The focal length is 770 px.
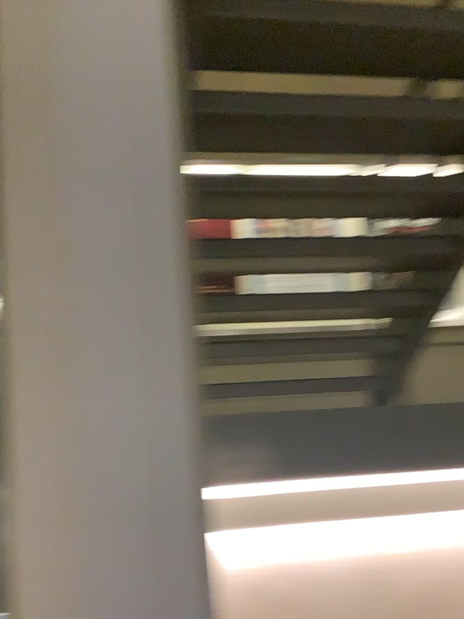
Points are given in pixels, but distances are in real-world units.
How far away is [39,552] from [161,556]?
0.73ft

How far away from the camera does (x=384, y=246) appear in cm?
324

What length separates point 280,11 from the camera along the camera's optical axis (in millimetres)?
2448

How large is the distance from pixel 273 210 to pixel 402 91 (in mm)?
659

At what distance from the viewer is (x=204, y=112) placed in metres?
2.64

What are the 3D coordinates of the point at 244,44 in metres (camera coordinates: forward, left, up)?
(2.50, -0.04, 0.85)

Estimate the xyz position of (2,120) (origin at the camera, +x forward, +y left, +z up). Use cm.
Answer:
(141, 42, 35)

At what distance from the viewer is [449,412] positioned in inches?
167

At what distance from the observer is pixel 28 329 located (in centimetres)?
141

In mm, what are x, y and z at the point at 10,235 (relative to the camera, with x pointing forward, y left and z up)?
(1382, 401, 133)

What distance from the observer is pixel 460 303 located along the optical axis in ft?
11.9

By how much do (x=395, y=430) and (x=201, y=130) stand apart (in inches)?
81.6

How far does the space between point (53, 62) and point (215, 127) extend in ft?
4.03

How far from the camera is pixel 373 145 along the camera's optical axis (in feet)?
9.72

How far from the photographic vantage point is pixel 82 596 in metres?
1.37

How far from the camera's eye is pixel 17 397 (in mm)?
1384
